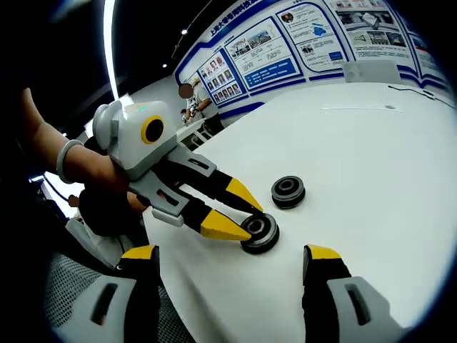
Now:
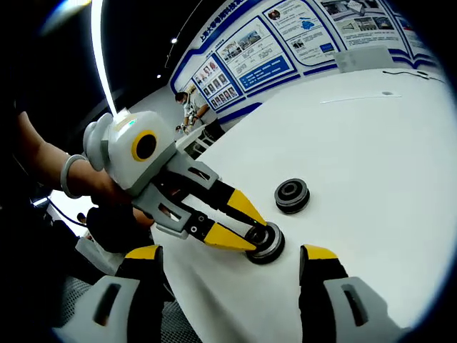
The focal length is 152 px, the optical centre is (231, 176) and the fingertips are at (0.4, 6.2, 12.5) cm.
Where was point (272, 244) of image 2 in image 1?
[267, 234]
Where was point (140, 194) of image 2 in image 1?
[139, 178]
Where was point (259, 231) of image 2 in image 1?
[255, 221]
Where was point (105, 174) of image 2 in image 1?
[106, 157]
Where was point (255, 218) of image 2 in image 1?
[254, 205]
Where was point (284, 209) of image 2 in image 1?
[280, 203]
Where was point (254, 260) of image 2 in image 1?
[248, 249]
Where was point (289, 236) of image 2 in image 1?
[283, 228]
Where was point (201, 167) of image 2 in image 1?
[200, 159]
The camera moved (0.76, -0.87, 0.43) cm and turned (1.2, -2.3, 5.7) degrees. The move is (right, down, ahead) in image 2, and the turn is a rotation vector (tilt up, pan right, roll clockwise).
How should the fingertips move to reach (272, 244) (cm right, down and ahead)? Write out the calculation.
In image 1: (267, 234)
Lens distortion: too large to triangulate
Estimated depth ≈ 12.8 cm
Right of the camera ≈ 3.9 cm
Down from the camera ≈ 6.3 cm
Offset = (right, down, depth) − fingertips = (3.9, 6.3, 12.8) − (0.4, 6.2, 12.5) = (3.5, 0.1, 0.3) cm
If I closed now, would that point be between the fingertips? maybe
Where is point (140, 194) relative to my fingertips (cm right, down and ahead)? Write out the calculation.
In image 1: (139, 178)
Lens distortion: too large to triangulate
Estimated depth ≈ 13.5 cm
Right of the camera ≈ -9.4 cm
Down from the camera ≈ 1.8 cm
Offset = (right, down, depth) − fingertips = (-9.4, 1.8, 13.5) − (0.4, 6.2, 12.5) = (-9.8, -4.4, 1.0) cm
If I closed now, would that point be between the fingertips? no
